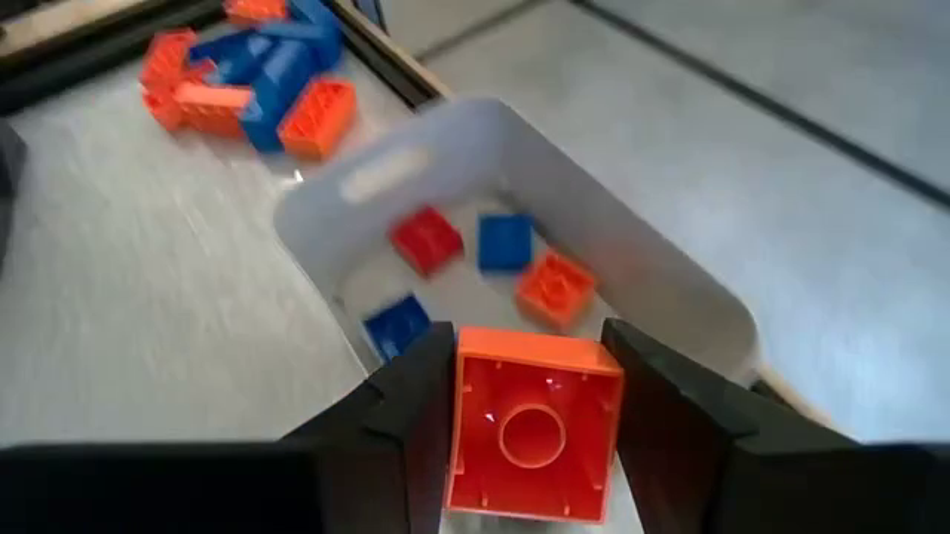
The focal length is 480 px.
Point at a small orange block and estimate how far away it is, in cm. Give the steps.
Pixel: (213, 104)
Opposite edges: (208, 132), (214, 87)
Size in the image = √((214 - 208)² + (132 - 87)²) = 45 px
Real size ≈ 3.6 cm
Depth = focal length · real size / size in the image = 480 · 3.6 / 45 = 38.4 cm
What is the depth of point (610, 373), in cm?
8.9
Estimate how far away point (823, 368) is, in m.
1.04
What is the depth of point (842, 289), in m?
1.13
